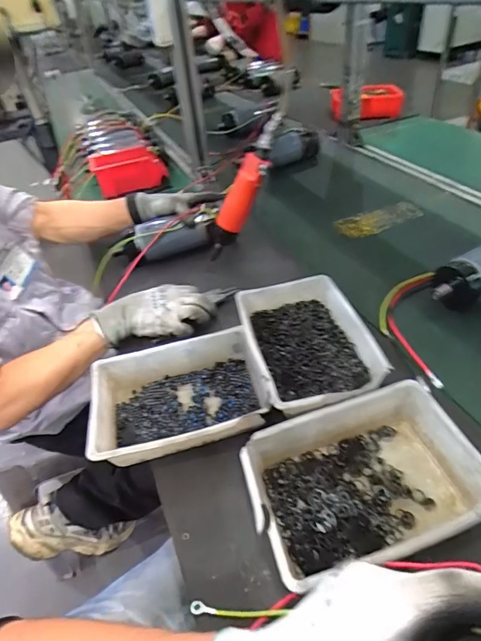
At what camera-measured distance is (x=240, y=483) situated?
0.421 m

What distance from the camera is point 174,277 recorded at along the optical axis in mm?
748

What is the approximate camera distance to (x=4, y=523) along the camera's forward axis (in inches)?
49.68

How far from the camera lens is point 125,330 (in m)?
0.568

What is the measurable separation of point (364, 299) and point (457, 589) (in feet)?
2.175

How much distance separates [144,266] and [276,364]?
0.366 metres

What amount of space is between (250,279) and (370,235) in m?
0.265

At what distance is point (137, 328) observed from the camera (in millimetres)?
575

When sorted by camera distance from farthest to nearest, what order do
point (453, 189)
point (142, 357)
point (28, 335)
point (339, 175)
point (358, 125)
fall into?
point (358, 125)
point (339, 175)
point (453, 189)
point (28, 335)
point (142, 357)

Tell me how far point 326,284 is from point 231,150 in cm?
87.0

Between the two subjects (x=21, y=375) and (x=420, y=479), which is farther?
(x=21, y=375)

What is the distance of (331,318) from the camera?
1.875ft

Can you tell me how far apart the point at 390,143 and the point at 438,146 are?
0.629ft

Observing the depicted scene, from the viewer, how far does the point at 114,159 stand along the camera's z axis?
1.033m

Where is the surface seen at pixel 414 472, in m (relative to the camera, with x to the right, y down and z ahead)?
(0.179, 0.157, 0.407)

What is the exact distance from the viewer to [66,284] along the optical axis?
2.985ft

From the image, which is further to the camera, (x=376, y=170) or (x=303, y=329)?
(x=376, y=170)

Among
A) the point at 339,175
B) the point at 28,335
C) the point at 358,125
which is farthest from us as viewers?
the point at 358,125

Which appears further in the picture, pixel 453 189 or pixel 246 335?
pixel 453 189

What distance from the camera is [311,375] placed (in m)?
0.503

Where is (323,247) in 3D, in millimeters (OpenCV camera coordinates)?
(165, -144, 784)

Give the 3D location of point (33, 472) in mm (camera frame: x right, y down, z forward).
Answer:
(-417, 306, 796)

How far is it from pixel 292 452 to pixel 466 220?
692 mm
